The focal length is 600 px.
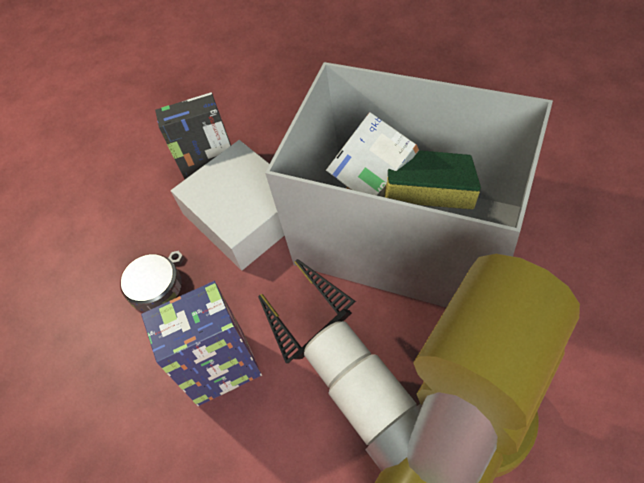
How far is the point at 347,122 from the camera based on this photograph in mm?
892

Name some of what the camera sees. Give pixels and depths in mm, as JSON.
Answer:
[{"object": "sponge", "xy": [435, 180], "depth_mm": 723}, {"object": "box", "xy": [193, 132], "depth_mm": 918}, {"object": "can", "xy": [150, 282], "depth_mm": 875}]

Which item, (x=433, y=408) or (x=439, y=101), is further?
(x=439, y=101)

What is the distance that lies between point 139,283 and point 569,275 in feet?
2.022

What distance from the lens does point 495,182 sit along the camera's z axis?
88.1cm

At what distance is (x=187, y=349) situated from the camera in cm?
67.5

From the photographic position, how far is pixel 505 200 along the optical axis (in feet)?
2.980

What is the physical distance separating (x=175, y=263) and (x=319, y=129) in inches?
12.01

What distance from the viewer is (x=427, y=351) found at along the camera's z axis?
1.690 ft

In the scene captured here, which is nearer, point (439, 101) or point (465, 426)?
point (465, 426)

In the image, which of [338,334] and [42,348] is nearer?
[338,334]

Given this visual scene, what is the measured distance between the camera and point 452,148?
2.807 feet

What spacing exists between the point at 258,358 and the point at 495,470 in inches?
13.43

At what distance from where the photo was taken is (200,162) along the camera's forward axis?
97.3 centimetres

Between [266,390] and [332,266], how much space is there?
19.6 cm

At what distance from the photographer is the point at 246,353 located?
745 millimetres

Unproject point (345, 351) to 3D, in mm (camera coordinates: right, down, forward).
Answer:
(27, 127, 688)

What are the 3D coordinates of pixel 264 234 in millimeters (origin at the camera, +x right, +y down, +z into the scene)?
(-86, -10, 892)
